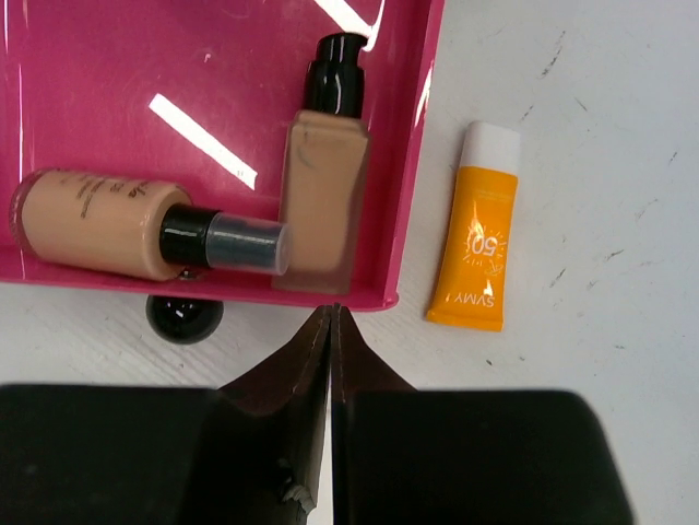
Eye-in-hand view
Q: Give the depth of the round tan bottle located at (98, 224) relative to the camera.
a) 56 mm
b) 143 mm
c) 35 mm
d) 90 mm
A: b
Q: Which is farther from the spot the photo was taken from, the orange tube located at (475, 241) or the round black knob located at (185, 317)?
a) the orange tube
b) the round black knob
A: a
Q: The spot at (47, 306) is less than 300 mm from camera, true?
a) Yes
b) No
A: a
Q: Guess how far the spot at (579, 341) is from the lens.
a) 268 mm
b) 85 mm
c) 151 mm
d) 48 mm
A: a
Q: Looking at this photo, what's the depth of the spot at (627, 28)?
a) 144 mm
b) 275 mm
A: b
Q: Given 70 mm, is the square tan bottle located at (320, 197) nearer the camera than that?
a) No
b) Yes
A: a
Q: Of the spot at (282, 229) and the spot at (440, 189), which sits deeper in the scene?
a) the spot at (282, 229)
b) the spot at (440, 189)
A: b
